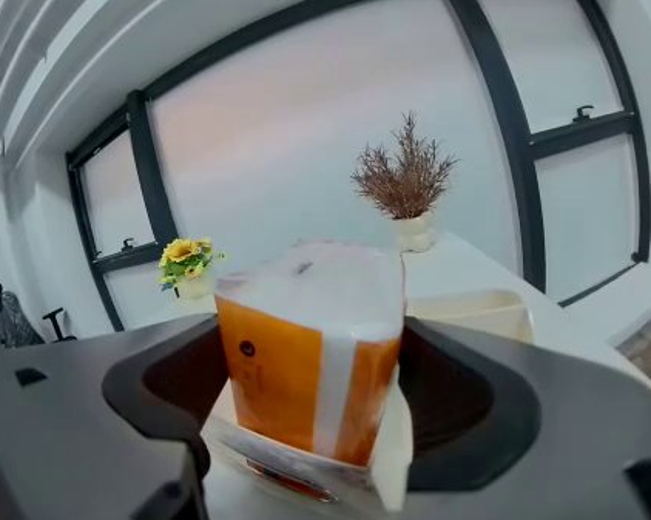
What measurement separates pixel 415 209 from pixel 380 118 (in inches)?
21.73

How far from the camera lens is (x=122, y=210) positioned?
3.759ft

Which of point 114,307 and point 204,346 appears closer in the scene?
point 204,346

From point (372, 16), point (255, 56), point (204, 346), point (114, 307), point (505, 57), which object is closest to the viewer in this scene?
point (204, 346)

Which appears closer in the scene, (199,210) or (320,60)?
(320,60)

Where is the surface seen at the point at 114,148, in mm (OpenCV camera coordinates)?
(-1298, -608, 999)

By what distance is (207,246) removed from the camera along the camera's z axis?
2.169 feet

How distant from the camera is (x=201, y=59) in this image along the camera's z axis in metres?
0.76

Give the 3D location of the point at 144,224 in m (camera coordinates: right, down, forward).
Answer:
(-1.060, -0.160, 1.140)

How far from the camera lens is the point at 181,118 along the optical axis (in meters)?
0.92

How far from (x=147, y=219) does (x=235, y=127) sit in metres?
0.77

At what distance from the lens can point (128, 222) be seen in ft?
3.83

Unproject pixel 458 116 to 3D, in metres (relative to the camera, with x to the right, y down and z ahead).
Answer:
(0.549, -0.544, 0.745)

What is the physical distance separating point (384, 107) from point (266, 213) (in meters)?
0.69

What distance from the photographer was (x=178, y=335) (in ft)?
0.21

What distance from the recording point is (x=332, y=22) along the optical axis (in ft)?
2.19

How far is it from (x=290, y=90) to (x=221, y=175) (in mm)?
512

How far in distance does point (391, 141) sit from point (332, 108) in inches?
10.90

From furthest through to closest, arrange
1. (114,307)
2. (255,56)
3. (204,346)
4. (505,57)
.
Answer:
(114,307) > (255,56) > (505,57) > (204,346)

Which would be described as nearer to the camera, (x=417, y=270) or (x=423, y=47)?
(x=417, y=270)

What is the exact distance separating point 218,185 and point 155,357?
1131mm

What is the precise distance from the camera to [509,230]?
34.27 inches

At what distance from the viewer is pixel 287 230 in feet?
3.36
